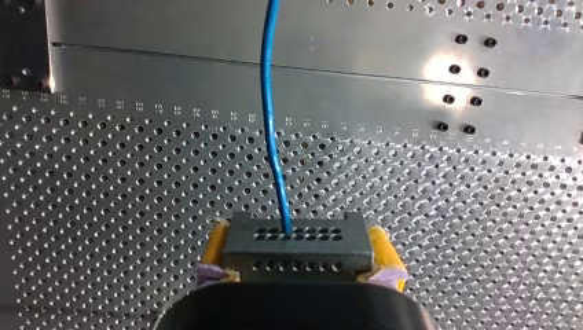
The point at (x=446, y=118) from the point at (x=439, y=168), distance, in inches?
2.2 in
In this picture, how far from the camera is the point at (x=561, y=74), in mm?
440 mm
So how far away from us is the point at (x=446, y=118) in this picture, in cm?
45.4 cm
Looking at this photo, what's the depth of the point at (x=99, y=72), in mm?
434 mm
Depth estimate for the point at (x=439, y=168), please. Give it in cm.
47.3 cm
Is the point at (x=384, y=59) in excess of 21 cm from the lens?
yes
